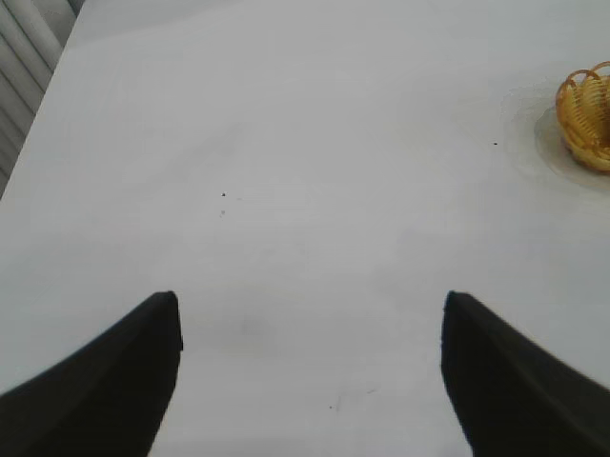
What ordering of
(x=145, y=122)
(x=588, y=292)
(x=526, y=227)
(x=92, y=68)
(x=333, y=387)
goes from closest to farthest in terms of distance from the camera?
(x=333, y=387) < (x=588, y=292) < (x=526, y=227) < (x=145, y=122) < (x=92, y=68)

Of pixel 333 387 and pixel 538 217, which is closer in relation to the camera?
pixel 333 387

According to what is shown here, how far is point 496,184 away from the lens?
435 millimetres

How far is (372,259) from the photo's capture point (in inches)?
15.57

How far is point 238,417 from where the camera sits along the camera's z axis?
1.083ft

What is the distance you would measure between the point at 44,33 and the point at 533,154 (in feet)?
1.907

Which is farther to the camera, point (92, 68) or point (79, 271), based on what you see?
point (92, 68)

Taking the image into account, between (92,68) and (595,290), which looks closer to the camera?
(595,290)

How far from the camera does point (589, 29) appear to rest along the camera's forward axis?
0.560 metres

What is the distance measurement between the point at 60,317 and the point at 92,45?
1.150ft

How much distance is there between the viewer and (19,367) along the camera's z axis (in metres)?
0.356

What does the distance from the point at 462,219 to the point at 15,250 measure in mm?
374

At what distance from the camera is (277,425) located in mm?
326

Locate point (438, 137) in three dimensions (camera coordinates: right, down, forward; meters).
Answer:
(0.122, -0.075, 0.471)

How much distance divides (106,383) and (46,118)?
50.4 centimetres

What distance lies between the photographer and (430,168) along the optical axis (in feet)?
1.471

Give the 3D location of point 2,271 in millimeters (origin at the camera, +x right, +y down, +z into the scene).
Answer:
(-250, 46, 403)

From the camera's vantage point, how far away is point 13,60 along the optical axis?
602 millimetres

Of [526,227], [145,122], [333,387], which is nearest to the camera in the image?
[333,387]

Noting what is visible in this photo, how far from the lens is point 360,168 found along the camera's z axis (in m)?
0.452

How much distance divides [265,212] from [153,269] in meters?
0.103

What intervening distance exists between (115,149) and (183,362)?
0.231 meters

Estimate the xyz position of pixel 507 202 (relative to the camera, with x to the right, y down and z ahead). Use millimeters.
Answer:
(168, -12, 423)
